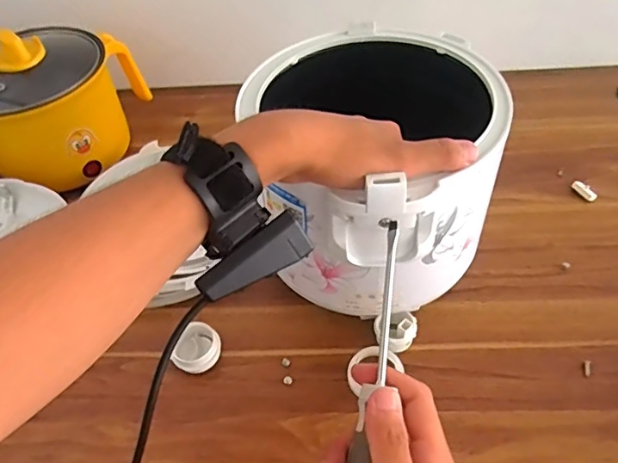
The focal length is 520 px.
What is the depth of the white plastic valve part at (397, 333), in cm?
44.0
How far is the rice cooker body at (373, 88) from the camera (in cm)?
43.6
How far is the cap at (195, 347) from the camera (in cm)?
44.7
